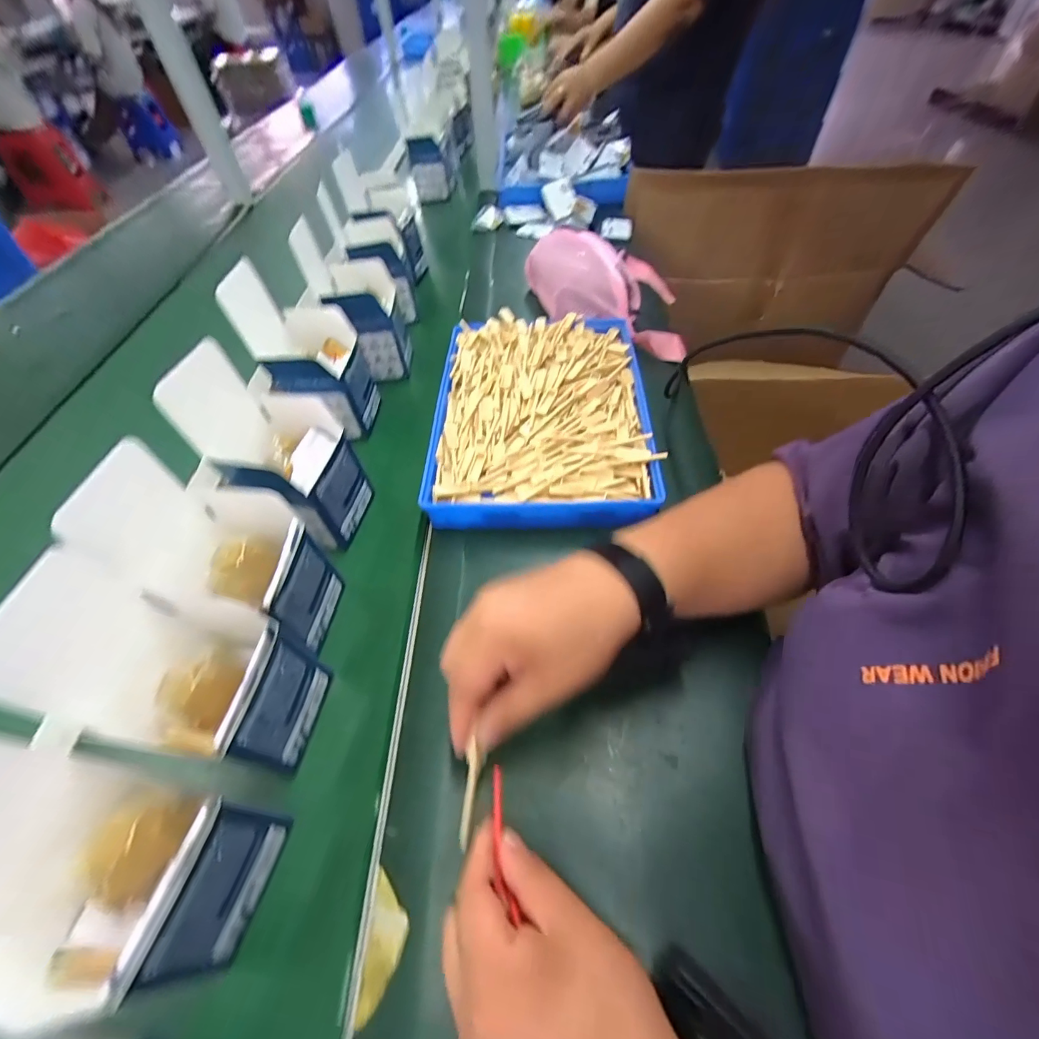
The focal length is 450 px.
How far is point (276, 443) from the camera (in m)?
0.365
